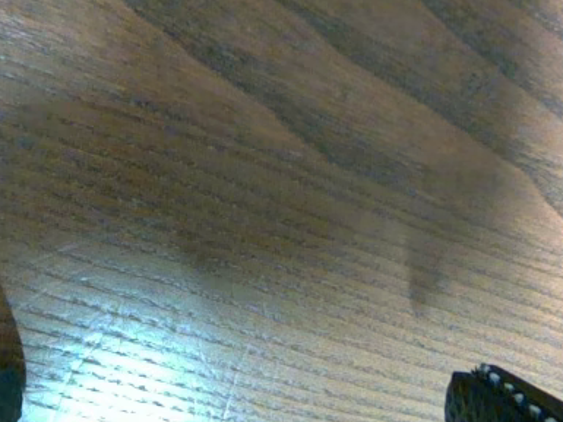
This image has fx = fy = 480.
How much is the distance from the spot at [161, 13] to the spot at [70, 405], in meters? 0.082 meters
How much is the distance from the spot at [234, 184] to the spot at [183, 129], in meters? 0.015 meters
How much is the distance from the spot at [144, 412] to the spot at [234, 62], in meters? 0.078 meters
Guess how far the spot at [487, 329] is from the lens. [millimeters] 126 millimeters
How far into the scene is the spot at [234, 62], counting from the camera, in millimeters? 92 millimeters
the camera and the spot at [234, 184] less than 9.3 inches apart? Yes
